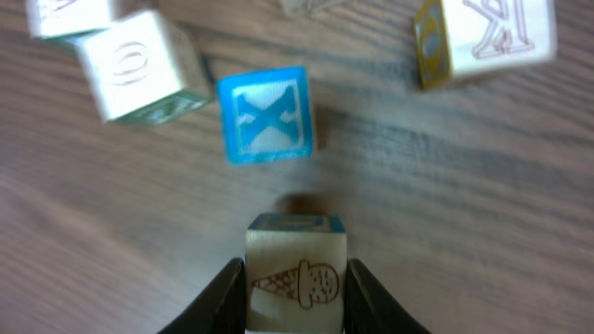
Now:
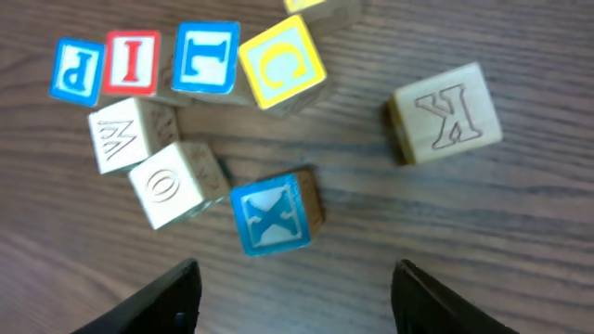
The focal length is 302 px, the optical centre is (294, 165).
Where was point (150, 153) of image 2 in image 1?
[115, 17]
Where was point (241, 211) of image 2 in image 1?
[231, 106]
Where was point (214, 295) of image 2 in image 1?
[174, 221]
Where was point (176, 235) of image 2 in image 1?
[134, 145]
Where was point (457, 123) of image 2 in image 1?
[507, 31]
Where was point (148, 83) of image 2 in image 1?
out of view
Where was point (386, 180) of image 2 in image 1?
[397, 107]
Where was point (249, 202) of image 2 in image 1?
[242, 97]
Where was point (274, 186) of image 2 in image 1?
[278, 78]
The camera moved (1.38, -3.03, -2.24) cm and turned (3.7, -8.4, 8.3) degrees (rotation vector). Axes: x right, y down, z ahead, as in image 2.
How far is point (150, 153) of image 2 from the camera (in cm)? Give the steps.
Match in image 1: (115, 17)
Lens distortion: small
Corrected for the turn = (115, 17) rotated by (-3.7, 8.4, -8.3) degrees = (158, 72)
Parallax in y = 72 - 153 = -81 px
Pixels from centre = 72 - 165 = -93 px
Depth = (focal length × move down - pixels from centre × move ahead) / parallax = (302 × (-3.03) - (-93) × (-2.24)) / (-81) = (-915.06 - 208.32) / (-81) = -1123.38 / (-81) = 13.9 cm
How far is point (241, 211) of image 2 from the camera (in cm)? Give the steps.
Match in image 1: (231, 106)
Lens distortion: small
Corrected for the turn = (231, 106) rotated by (-3.7, 8.4, -8.3) degrees = (270, 133)
Parallax in y = 133 - 211 = -78 px
Pixels from centre = 133 - 165 = -32 px
Depth = (focal length × move down - pixels from centre × move ahead) / parallax = (302 × (-3.03) - (-32) × (-2.24)) / (-78) = (-915.06 - 71.68) / (-78) = -986.74 / (-78) = 12.7 cm
